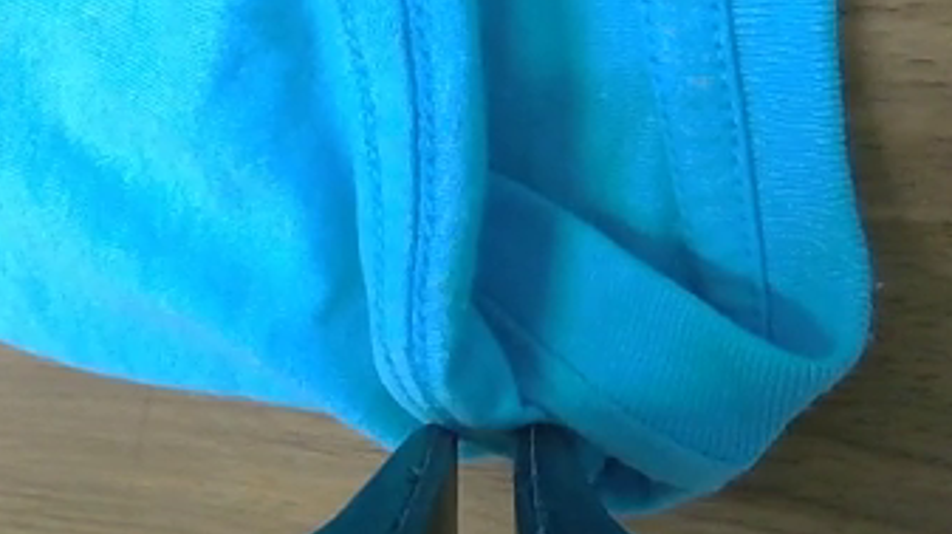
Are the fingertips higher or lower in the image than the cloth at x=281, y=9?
lower
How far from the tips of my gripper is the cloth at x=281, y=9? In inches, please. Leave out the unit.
2.5
